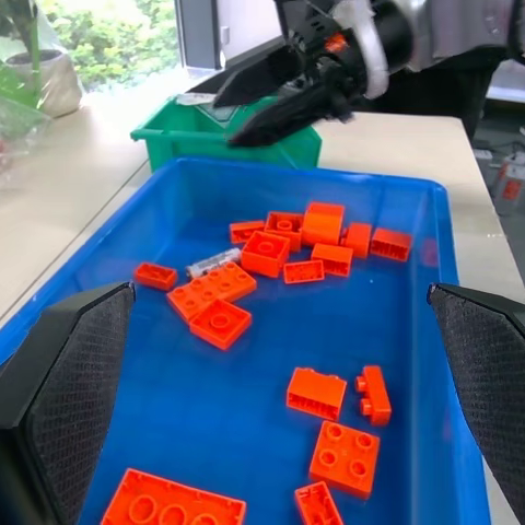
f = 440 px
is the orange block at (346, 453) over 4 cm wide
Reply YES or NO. NO
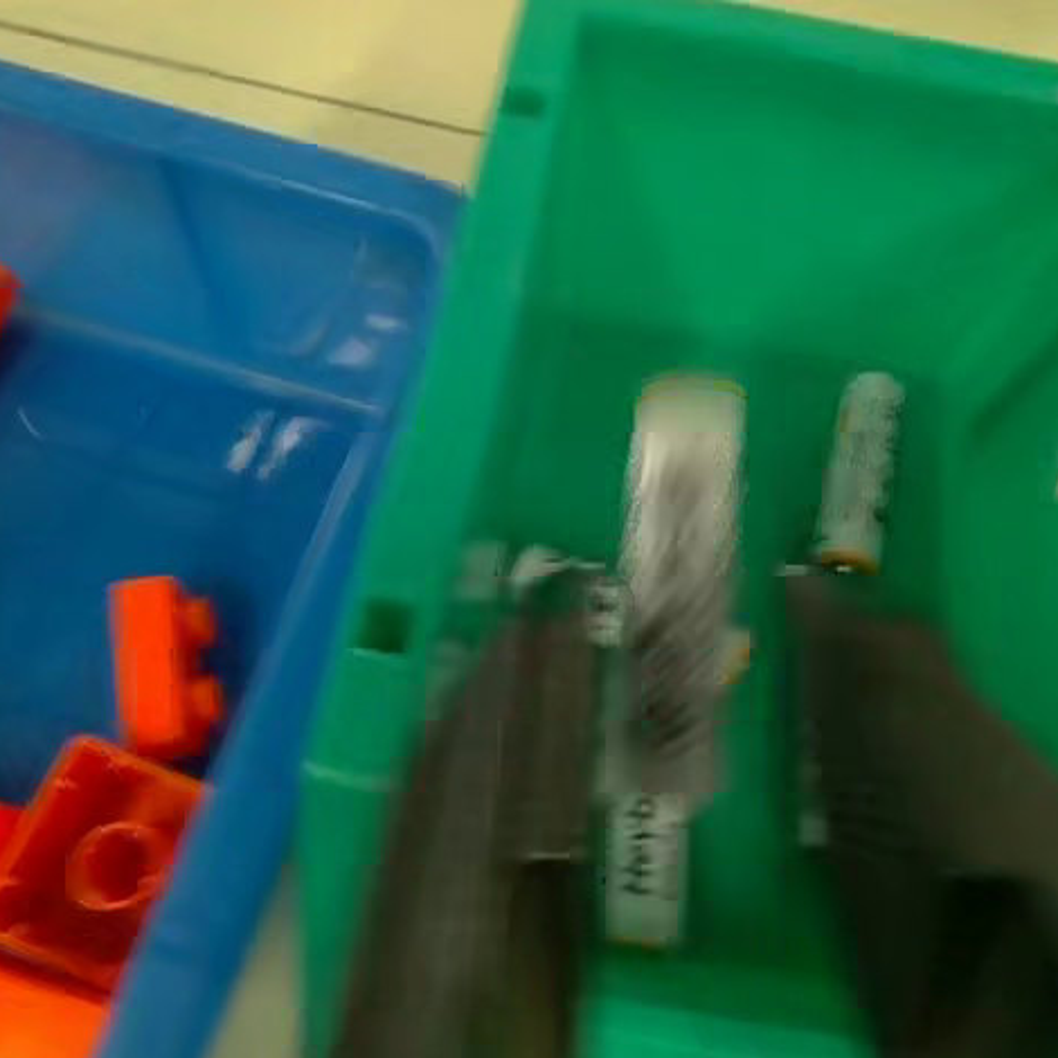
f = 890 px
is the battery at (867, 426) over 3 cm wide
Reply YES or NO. NO
